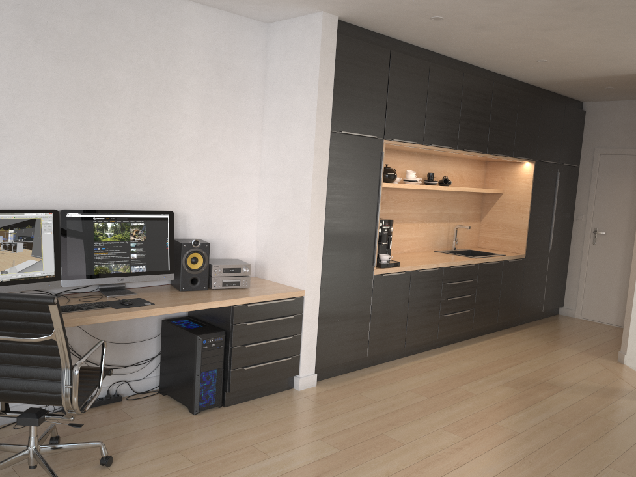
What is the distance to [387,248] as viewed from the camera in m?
5.00

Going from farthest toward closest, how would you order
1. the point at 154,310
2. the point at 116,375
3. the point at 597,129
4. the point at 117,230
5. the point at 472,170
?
the point at 597,129 → the point at 472,170 → the point at 116,375 → the point at 117,230 → the point at 154,310

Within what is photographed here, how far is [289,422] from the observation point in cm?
370

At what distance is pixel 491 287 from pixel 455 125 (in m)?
1.84

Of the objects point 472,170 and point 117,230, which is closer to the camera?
point 117,230

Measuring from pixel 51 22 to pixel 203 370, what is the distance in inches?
89.2

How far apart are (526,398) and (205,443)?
97.1 inches

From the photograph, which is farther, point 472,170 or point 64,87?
point 472,170

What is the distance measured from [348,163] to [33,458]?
2.75m

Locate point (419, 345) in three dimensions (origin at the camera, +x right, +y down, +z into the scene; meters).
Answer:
(0.94, 0.99, 5.35)

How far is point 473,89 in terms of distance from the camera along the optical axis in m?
5.37

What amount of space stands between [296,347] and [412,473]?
1.34m

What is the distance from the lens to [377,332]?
4821 mm

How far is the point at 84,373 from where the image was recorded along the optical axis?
9.94ft

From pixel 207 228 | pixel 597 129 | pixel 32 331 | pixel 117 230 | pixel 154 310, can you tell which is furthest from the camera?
pixel 597 129

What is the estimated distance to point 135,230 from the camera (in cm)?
370

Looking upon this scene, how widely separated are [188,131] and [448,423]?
266 centimetres

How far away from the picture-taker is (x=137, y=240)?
146 inches

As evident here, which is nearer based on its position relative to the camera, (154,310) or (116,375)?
(154,310)

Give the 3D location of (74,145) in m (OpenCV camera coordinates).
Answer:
(-1.48, -0.57, 3.51)

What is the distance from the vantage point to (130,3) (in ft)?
12.0

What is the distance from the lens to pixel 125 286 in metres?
3.85

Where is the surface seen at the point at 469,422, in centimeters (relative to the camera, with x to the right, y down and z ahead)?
(101, 124, 387)
